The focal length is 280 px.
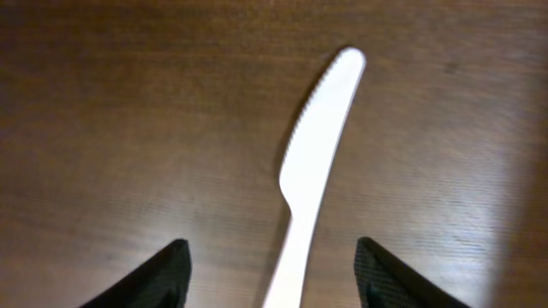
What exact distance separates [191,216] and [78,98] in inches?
3.25

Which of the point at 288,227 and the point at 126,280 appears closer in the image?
the point at 126,280

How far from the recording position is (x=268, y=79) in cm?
12.7

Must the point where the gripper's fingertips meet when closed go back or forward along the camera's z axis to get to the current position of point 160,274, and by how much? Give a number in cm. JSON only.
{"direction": "back", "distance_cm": 2.3}

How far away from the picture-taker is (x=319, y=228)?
149 mm

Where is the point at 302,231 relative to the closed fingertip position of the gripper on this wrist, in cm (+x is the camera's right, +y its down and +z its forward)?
(1.6, 0.7, 5.2)

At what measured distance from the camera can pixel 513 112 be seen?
122 millimetres

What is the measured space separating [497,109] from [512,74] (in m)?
0.015

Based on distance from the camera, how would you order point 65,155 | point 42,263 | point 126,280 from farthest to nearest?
point 42,263 → point 65,155 → point 126,280

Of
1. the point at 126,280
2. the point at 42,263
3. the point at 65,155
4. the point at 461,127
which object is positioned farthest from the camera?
the point at 42,263

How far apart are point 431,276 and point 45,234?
0.227 m

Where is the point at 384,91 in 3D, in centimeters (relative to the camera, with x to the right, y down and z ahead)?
(4.9, -2.9, 12.4)

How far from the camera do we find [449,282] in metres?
0.152

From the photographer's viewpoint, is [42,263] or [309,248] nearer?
[309,248]

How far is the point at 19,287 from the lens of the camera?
0.598 feet

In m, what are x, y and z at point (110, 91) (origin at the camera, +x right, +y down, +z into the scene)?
(-0.081, -0.031, 0.136)

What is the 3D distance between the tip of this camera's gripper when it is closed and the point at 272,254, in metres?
0.065

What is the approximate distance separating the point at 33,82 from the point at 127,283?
0.132 meters

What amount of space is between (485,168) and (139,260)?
7.61 inches

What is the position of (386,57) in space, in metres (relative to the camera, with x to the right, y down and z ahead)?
(0.049, -0.042, 0.120)

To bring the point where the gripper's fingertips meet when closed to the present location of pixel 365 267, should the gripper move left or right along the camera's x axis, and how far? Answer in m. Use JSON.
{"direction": "right", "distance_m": 0.029}

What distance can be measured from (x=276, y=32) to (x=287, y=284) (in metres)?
0.134

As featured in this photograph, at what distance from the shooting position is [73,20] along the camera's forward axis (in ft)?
0.416

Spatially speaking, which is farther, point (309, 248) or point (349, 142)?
point (309, 248)

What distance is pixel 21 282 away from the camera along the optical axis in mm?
181

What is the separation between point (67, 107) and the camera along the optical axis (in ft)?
0.460

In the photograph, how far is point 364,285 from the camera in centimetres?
8.7
